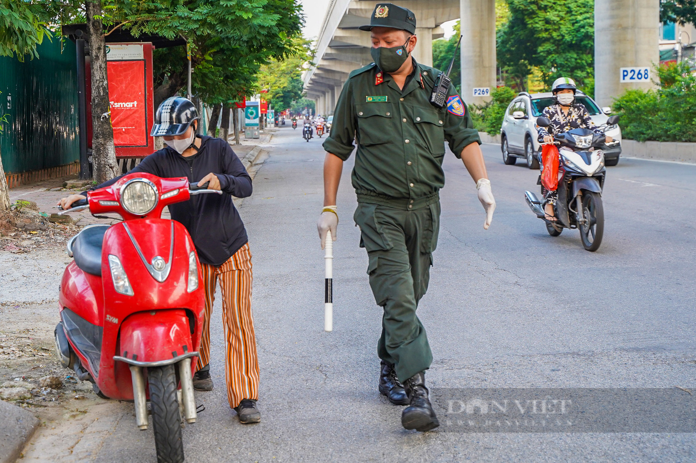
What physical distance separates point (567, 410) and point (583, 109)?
5701mm

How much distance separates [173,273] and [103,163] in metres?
11.2

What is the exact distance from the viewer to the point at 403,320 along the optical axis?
3850 millimetres

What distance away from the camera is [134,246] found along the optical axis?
3477 mm

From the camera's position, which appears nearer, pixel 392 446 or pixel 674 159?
pixel 392 446

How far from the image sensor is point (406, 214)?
3991 millimetres

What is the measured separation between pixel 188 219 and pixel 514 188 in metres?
11.9

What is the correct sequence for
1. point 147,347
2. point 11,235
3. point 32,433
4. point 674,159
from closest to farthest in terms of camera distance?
point 147,347
point 32,433
point 11,235
point 674,159

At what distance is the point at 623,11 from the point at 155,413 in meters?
27.6

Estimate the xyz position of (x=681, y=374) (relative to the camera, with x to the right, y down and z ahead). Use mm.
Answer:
(1840, 791, 4547)

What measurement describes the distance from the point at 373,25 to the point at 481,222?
7.66 m

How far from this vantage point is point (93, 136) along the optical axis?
13.9 meters

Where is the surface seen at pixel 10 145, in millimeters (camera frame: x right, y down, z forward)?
(-6450, -1634, 15532)

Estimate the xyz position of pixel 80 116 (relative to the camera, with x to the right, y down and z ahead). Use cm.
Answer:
(-524, -225, 1591)

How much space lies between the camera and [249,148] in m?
36.9

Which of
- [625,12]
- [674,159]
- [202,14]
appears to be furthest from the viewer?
[625,12]

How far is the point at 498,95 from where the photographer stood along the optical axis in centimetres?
3677

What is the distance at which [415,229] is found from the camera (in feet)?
13.2

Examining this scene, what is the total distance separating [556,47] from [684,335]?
57911 millimetres

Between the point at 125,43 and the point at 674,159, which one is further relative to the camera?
the point at 674,159

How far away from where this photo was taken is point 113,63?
15.6 m

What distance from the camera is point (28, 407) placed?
13.9 ft

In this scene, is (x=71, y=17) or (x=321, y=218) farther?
(x=71, y=17)
